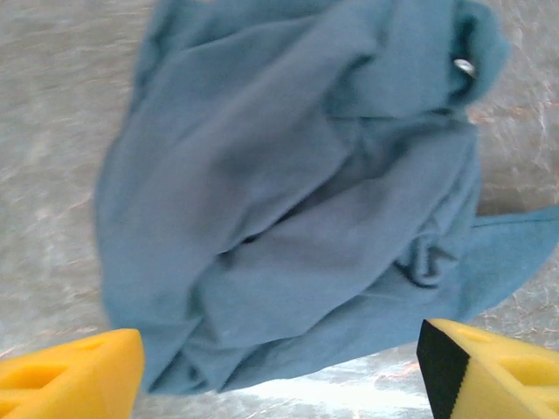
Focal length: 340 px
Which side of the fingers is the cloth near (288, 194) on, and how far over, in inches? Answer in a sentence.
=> The sideways correction needed to align the end effector with the cloth is 0.2 inches to the right.
